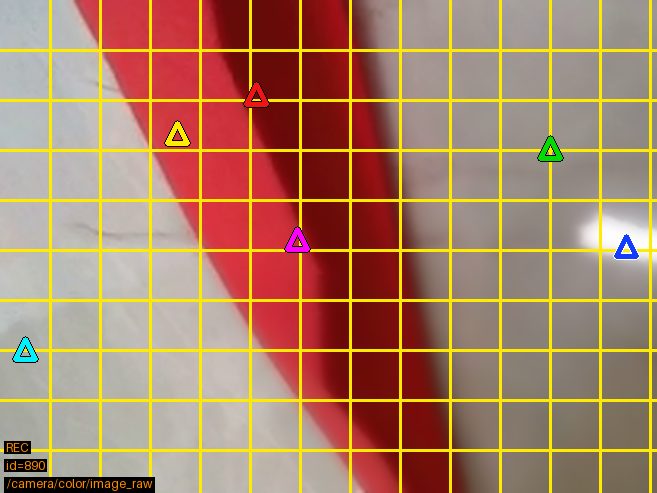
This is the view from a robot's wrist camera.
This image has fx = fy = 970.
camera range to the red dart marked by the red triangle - 0.085 metres
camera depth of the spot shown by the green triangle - 0.066 metres
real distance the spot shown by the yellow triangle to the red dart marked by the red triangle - 0.013 metres
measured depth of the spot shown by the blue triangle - 0.064 metres
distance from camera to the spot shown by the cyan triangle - 0.150 metres
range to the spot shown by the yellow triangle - 0.095 metres
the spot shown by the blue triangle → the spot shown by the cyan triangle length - 0.109 metres
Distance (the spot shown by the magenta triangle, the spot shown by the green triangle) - 0.028 metres
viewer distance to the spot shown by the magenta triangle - 0.087 metres
